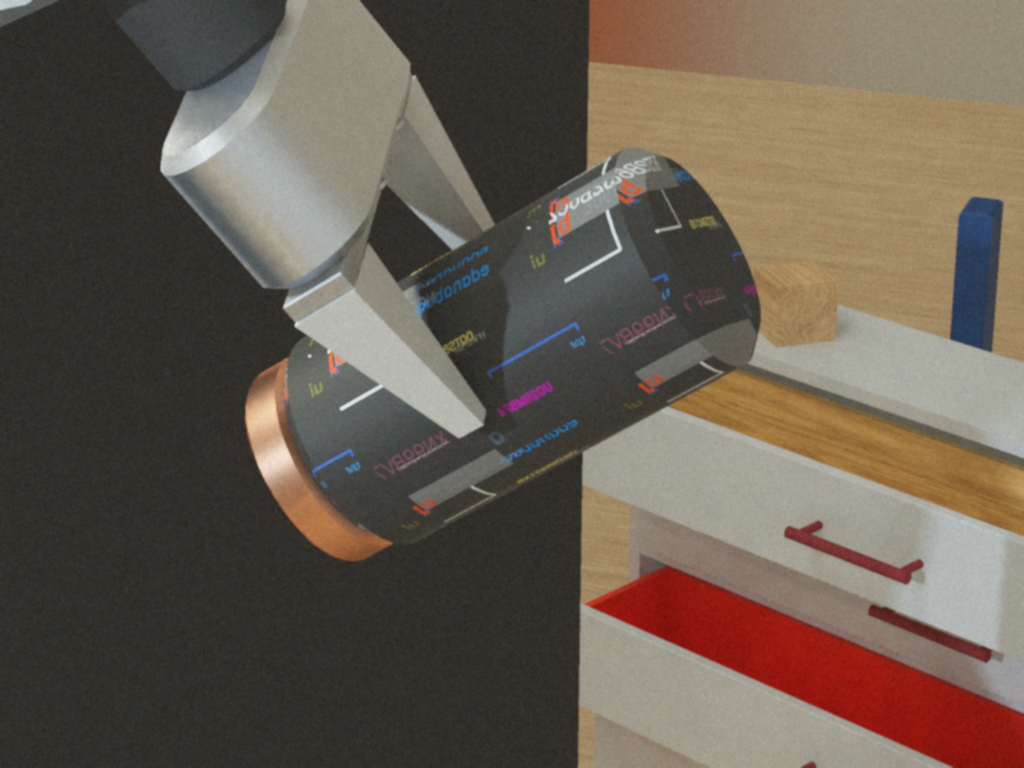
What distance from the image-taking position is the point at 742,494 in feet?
7.592

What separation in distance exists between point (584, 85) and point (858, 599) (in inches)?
41.70

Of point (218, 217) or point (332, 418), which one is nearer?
point (218, 217)

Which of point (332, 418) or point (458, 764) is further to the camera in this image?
point (458, 764)

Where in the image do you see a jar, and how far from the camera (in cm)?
[530, 344], 74.2 cm

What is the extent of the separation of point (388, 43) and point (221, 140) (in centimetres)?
10.0

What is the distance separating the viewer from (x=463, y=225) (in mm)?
802

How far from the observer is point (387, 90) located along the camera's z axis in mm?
756

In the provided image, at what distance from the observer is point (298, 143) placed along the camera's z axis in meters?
0.697

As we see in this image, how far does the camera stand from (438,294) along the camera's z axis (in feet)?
2.492

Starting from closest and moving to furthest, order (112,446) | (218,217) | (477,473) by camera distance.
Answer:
(218,217) < (477,473) < (112,446)

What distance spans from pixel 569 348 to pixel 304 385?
0.283 feet

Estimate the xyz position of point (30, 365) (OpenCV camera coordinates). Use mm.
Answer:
(-168, -6, 931)

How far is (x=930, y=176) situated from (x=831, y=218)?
1.066ft

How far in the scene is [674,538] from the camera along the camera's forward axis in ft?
8.440

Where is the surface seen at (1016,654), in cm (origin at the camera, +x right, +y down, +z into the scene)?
(40.6, 21.8, 214.3)

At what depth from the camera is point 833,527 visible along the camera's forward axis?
2248 millimetres

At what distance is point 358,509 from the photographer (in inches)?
30.55
